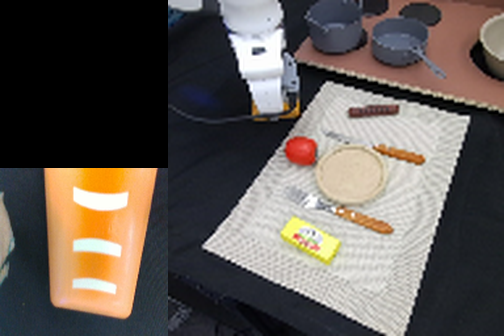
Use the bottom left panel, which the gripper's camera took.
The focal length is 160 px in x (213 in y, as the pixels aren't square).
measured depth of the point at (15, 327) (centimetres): 10.6
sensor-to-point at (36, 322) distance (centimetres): 10.7
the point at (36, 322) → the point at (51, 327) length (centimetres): 1.1
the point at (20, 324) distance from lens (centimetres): 10.6
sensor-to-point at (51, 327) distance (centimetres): 10.9
